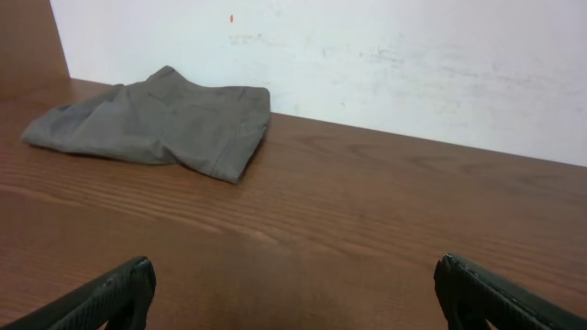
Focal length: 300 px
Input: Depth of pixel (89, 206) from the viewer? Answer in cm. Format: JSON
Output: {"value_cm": 32.9}
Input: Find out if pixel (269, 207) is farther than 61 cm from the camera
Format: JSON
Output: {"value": false}
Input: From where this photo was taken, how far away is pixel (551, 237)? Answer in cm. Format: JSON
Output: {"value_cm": 39.3}
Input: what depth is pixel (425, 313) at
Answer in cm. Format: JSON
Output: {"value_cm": 27.4}
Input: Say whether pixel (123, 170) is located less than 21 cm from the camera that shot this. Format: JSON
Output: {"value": false}
